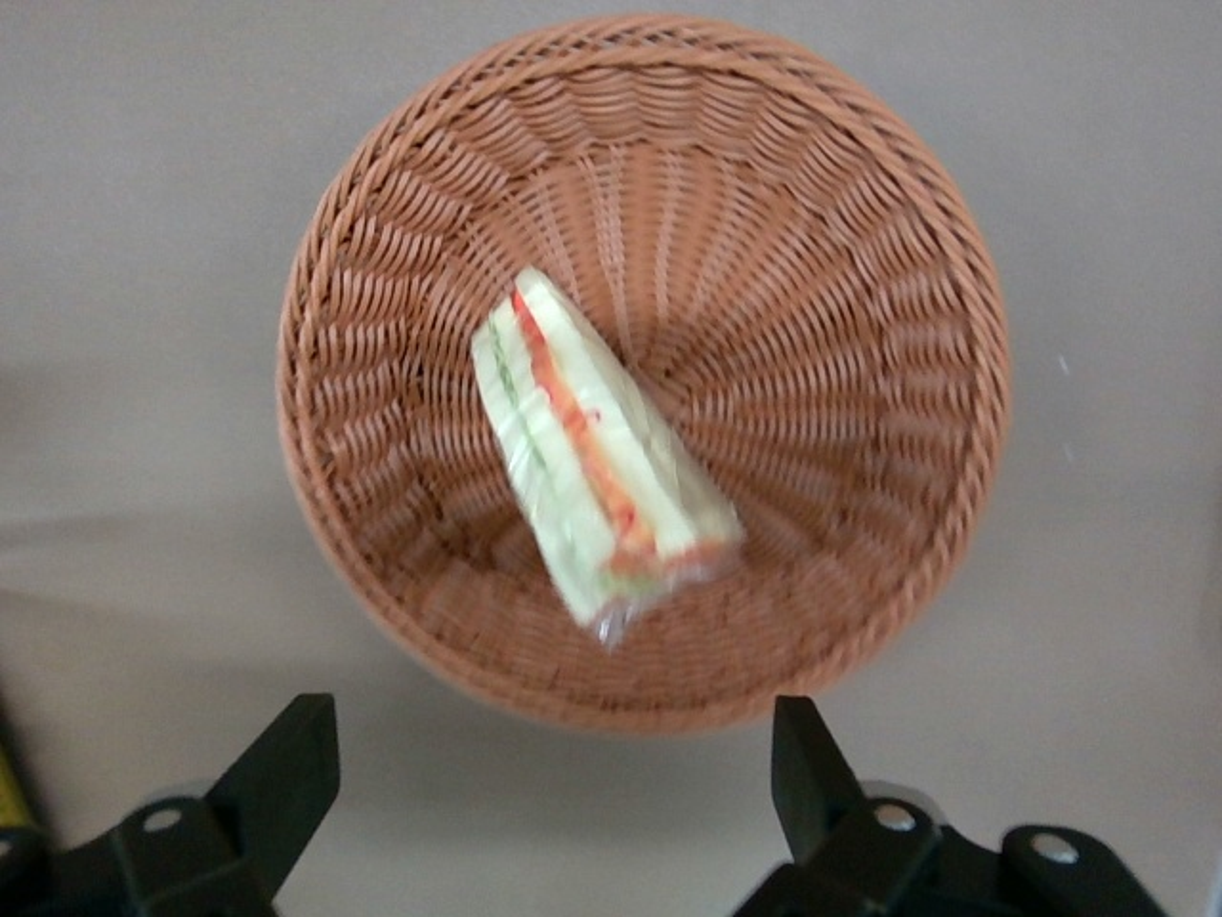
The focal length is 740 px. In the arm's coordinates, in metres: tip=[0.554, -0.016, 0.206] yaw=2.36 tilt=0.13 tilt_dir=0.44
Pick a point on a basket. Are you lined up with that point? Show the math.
Basket: pixel (839, 308)
Spot straight below the gripper: (587, 565)
Gap right in the picture ~ 0.102 m
Gap up in the picture ~ 0.070 m
Picture right, in the arm's axes = (cos(yaw), sin(yaw)) = (cos(2.36), sin(2.36)) = (-0.710, 0.704)
Picture up, in the arm's axes = (-sin(yaw), cos(yaw)) = (-0.704, -0.710)
Move = gap right * picture right + gap up * picture up = 0.102 * (-0.710, 0.704) + 0.070 * (-0.704, -0.710) = (-0.122, 0.022) m
New position = tip + move = (0.554, -0.016) + (-0.122, 0.022) = (0.432, 0.006) m
Length of the move = sqrt((-0.122)**2 + 0.022**2) = 0.124 m
Lined up (within 0.02 m)? 0.124 >= 0.02, so no
